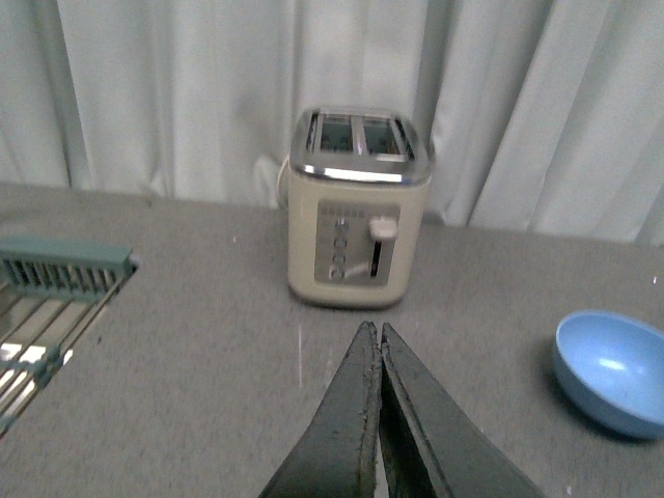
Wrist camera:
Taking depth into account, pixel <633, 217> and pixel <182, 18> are 30.2 inches apart.
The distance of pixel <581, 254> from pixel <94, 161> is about 32.7 inches.
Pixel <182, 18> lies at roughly 22.9 inches from the camera.
